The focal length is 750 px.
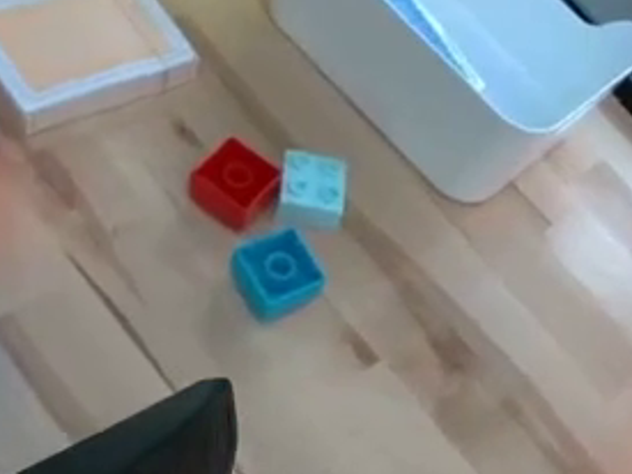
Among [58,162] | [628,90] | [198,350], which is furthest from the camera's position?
[628,90]

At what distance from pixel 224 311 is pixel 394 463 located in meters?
0.11

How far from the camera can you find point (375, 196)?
415 millimetres

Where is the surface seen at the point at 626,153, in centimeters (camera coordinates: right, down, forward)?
(20.8, -5.7, 48.1)

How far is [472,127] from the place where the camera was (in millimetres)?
374

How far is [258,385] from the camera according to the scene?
1.139 feet

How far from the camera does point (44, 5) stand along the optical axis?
0.40 meters

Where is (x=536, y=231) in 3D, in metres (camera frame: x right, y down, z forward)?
(0.130, -0.004, 0.429)

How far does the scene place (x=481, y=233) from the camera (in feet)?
1.38

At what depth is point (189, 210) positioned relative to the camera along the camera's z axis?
385 mm

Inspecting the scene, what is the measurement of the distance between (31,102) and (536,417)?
28.4 centimetres

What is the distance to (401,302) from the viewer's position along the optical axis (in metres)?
0.39

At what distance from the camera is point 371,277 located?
389 mm

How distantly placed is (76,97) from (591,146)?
0.30 metres

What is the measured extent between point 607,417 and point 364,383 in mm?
136

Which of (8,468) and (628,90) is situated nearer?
(8,468)

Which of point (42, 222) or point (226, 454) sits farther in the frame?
point (42, 222)

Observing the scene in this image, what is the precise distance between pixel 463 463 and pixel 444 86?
0.18 meters

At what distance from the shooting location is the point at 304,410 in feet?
1.13

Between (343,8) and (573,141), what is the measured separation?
17.7 cm

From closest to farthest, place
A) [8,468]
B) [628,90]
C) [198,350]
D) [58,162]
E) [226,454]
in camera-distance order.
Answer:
[226,454]
[8,468]
[198,350]
[58,162]
[628,90]

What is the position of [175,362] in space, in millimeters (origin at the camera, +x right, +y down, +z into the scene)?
(-60, 56, 344)
